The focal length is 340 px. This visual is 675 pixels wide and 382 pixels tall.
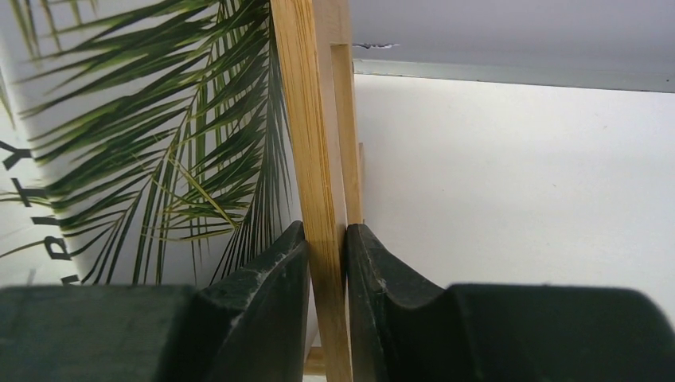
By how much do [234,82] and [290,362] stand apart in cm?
8.0

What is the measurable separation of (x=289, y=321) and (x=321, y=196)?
3.9 centimetres

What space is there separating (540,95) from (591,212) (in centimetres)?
12.2

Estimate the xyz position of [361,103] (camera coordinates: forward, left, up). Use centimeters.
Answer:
(35.5, -2.8, 8.9)

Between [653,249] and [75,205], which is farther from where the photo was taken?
[653,249]

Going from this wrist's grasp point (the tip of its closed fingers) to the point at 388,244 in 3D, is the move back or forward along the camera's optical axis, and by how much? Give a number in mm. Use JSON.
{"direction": "forward", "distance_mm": 146}

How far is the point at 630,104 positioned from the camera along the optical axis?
31.5cm

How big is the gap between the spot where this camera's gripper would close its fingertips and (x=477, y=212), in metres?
0.192

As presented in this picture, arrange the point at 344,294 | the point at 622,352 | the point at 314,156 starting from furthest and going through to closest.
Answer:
1. the point at 344,294
2. the point at 314,156
3. the point at 622,352

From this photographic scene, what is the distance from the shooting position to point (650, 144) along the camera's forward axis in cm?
29.8

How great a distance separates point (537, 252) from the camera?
0.276 metres

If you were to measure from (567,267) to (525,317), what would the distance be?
29.3 cm

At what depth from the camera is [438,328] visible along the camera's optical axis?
0.042 metres

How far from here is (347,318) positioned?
5.02 inches

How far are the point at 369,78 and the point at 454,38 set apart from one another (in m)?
0.095

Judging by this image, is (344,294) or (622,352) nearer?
(622,352)

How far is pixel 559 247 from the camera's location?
27.5 centimetres

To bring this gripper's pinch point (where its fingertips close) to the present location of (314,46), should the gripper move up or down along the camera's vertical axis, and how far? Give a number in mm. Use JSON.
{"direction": "up", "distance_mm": 56}

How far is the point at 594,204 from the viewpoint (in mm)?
284

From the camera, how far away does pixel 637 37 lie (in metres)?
0.307

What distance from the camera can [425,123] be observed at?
1.103 feet

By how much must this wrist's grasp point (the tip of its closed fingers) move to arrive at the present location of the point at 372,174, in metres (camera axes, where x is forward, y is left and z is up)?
(0.174, -0.038, 0.032)

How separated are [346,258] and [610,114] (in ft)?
1.071

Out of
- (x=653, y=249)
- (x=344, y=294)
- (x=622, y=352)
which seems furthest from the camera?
(x=653, y=249)

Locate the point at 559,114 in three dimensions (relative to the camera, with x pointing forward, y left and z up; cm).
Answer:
(32.1, -21.2, 7.0)

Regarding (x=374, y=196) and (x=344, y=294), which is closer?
(x=344, y=294)

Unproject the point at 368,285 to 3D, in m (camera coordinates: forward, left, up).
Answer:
(0.089, -0.009, -0.025)
